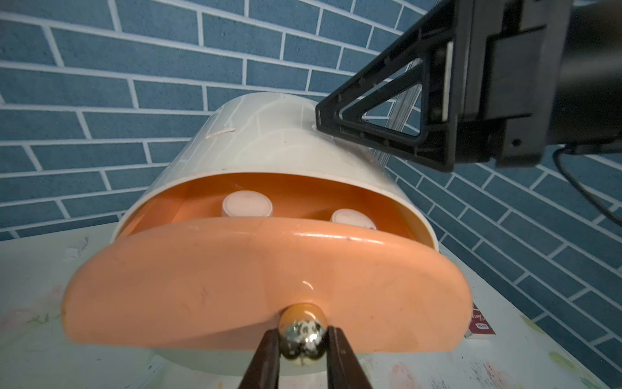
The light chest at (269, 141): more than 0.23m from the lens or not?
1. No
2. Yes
1.

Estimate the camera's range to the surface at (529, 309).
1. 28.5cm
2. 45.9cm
2.

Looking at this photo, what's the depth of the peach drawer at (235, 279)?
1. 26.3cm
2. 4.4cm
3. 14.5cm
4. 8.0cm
4.

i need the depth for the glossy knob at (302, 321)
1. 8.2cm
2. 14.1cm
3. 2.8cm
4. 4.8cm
1.

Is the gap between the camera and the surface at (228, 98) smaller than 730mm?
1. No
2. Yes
2.

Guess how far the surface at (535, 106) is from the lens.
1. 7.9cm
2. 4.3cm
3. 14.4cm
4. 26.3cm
1.

